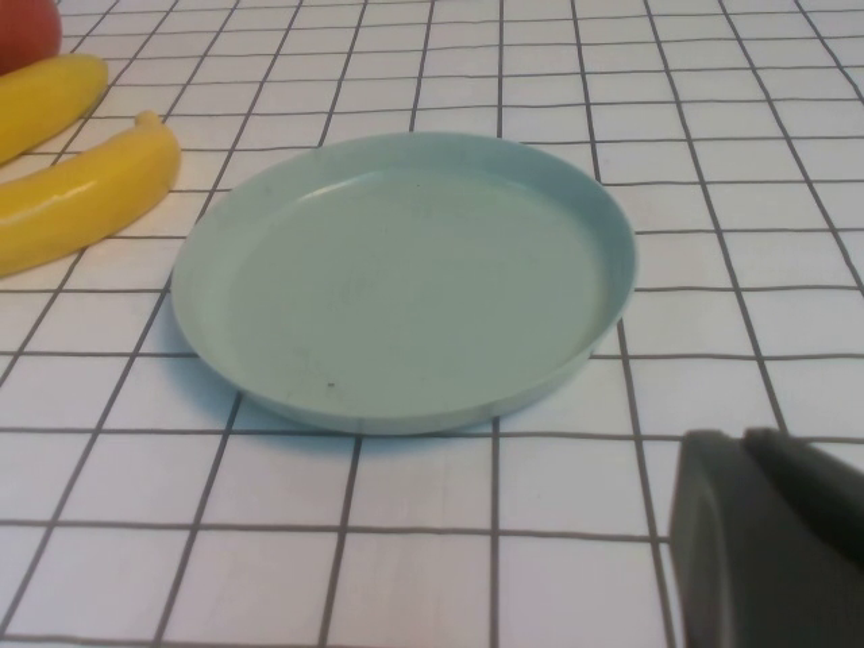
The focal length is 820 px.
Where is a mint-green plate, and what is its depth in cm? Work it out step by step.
Location: (404, 282)
Edges: (171, 303), (636, 264)
Span in the image = sqrt((636 - 171)^2 + (303 - 264)^2) = 467 px
Actual span: about 19.6 cm
Distance = focal length * actual span / span in the image = 820 * 19.6 / 467 = 34.4 cm
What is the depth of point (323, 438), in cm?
31.0
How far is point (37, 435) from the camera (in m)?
0.321
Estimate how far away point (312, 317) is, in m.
0.355
